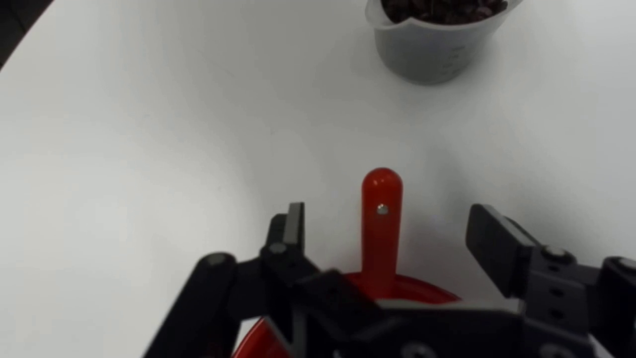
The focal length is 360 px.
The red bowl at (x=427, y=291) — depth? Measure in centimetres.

18.2 centimetres or so.

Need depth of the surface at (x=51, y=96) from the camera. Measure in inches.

Looks like 11.6 inches.

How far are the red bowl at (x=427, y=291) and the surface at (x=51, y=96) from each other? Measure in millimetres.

That's roughly 318 millimetres.

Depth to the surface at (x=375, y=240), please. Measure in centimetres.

The surface at (x=375, y=240) sits about 16.5 centimetres away.

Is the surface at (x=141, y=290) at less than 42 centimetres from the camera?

Yes

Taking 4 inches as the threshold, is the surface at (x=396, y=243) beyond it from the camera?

Yes

